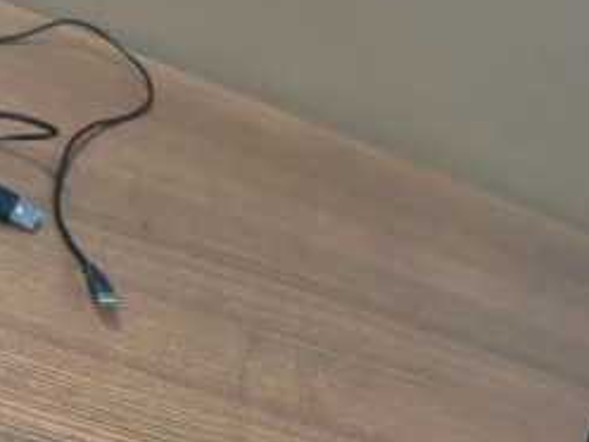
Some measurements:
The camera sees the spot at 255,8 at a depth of 59.2 centimeters.
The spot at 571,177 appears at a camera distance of 69.4 centimeters.
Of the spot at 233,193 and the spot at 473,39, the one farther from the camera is the spot at 473,39.
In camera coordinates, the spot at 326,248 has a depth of 49.2 centimeters.
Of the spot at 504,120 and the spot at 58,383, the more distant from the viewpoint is the spot at 504,120.
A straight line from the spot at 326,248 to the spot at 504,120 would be 25.1 centimeters long.
